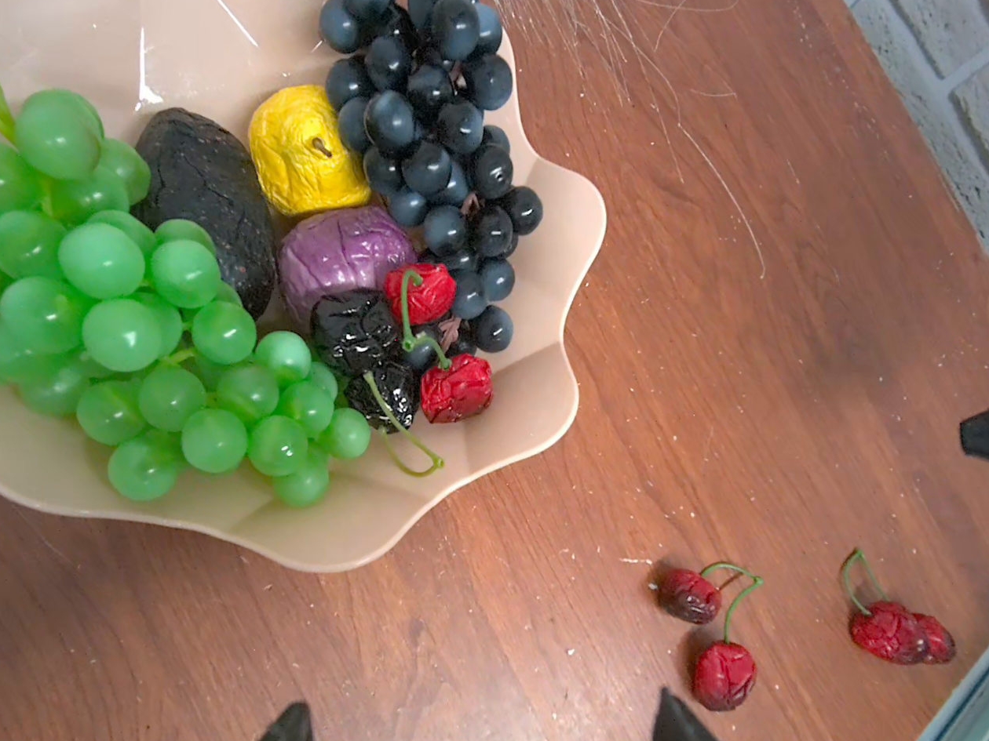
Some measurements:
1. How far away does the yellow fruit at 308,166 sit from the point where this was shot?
21.5 cm
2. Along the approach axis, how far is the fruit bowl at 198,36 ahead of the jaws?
21.4 cm
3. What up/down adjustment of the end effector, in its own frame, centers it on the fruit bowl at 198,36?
Up by 12.4 cm
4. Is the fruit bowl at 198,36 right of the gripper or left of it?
Left
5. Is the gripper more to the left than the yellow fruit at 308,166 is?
No
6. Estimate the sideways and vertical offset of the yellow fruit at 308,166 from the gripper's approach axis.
Left by 7.0 cm and up by 7.8 cm
